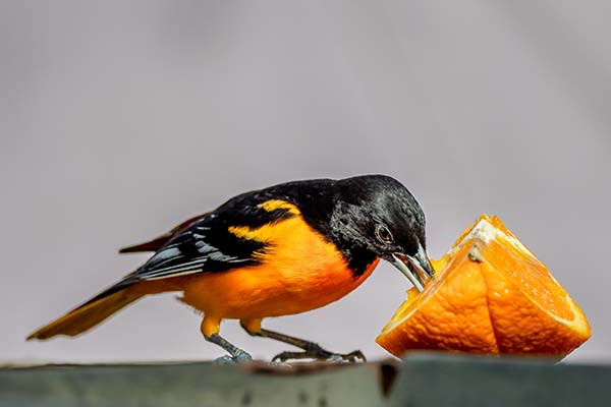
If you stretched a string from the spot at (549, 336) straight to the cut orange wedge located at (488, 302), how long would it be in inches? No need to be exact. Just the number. 1
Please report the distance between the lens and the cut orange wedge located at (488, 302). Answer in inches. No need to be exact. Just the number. 20
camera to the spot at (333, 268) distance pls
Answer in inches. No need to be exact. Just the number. 27
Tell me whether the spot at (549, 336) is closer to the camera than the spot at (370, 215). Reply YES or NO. YES
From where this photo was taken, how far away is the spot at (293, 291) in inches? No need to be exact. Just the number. 27
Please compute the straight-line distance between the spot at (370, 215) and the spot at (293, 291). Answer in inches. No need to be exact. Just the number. 2
